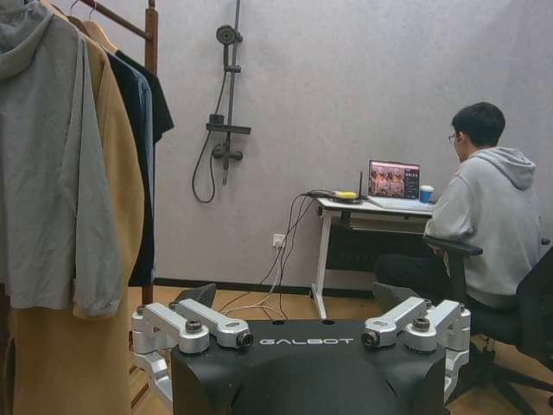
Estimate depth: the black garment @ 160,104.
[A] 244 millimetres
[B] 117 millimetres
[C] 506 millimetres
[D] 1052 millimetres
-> D
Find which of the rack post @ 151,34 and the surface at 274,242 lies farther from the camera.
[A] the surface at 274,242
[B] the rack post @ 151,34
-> A
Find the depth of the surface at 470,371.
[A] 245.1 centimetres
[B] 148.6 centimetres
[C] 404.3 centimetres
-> B
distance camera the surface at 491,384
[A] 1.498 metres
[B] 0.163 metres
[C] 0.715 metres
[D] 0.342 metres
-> A
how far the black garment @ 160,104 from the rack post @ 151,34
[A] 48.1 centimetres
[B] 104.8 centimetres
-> A
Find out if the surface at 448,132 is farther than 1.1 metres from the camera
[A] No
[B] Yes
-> B
